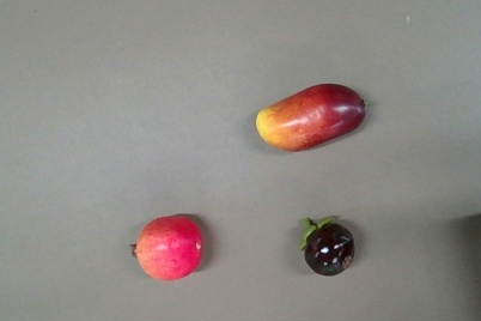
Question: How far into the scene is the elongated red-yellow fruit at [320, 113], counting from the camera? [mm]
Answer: 502 mm

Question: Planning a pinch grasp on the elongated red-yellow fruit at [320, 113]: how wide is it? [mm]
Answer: 62 mm

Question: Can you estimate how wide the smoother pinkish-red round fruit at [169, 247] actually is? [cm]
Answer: 8.1 cm

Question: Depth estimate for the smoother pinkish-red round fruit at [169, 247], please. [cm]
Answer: 53.0 cm

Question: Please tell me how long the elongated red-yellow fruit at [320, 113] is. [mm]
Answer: 116 mm

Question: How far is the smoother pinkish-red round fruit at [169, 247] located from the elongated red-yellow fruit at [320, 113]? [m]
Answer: 0.225 m

